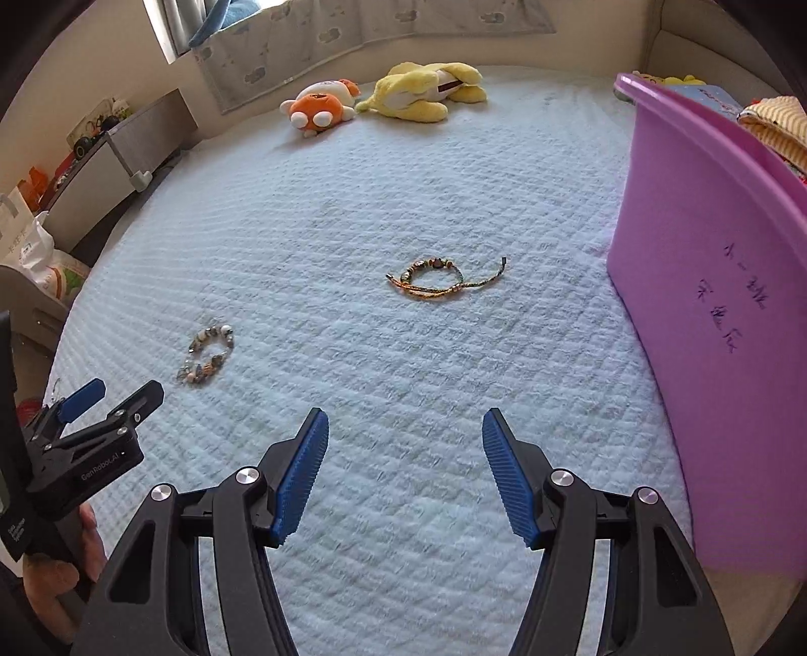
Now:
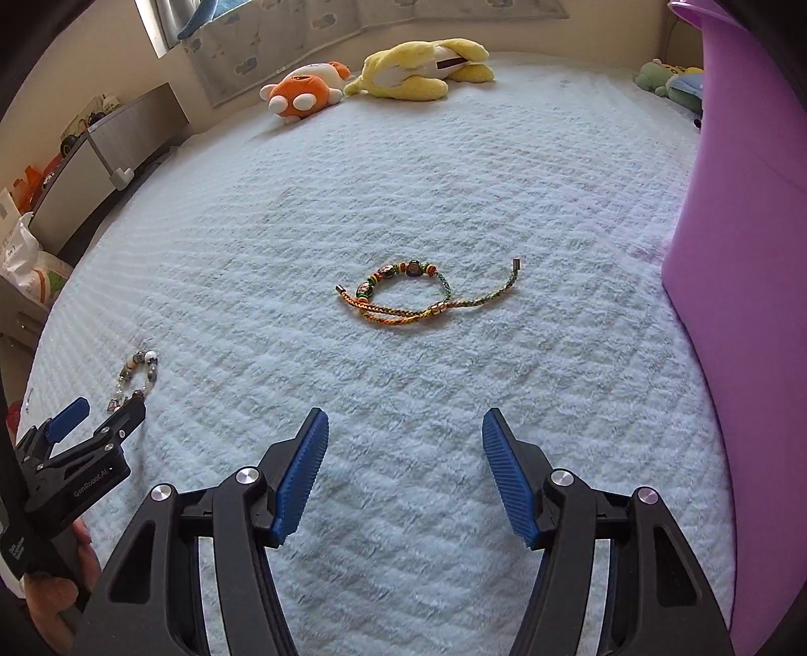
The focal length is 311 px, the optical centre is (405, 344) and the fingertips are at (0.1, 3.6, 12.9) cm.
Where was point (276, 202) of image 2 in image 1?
[320, 211]
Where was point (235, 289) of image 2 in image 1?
[301, 277]
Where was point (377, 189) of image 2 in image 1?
[403, 205]
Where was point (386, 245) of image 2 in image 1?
[416, 247]
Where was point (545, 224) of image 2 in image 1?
[524, 232]
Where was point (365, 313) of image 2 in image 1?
[408, 291]
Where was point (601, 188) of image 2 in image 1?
[568, 202]
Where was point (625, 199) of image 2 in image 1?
[586, 210]
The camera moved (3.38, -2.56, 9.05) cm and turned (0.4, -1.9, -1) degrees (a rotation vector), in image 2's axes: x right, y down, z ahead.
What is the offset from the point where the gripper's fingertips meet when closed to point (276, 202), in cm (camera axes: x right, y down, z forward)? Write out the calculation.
Match in image 1: (320, 211)
Lens distortion: too large to triangulate
Estimated depth ≈ 25.5 cm
Right of the camera ≈ -12.3 cm
Down from the camera ≈ -13.5 cm
Offset = (right, down, depth) - fingertips = (-12.3, -13.5, 25.5) - (0.1, 3.6, 12.9) = (-12.4, -17.1, 12.6) cm
Between the fingers? no
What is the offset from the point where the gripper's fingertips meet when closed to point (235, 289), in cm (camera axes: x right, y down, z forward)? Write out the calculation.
Match in image 1: (301, 277)
Lens distortion: too large to triangulate
Estimated depth ≈ 20.3 cm
Right of the camera ≈ -12.6 cm
Down from the camera ≈ -4.1 cm
Offset = (right, down, depth) - fingertips = (-12.6, -4.1, 20.3) - (0.1, 3.6, 12.9) = (-12.7, -7.7, 7.4) cm
Between the fingers? no
